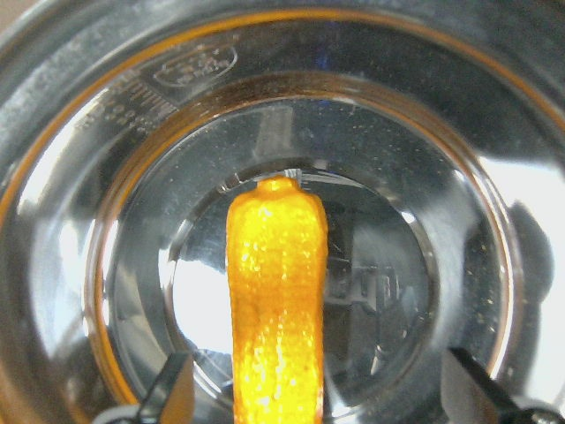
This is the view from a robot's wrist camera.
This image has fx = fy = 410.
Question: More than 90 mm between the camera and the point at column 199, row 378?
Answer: Yes.

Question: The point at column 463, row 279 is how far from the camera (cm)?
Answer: 19.0 cm.

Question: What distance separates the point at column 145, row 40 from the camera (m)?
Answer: 0.117 m.

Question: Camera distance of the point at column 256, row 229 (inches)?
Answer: 6.0 in.

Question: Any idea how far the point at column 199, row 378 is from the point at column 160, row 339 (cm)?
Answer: 2.7 cm.

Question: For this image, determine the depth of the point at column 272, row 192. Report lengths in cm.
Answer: 15.9 cm.

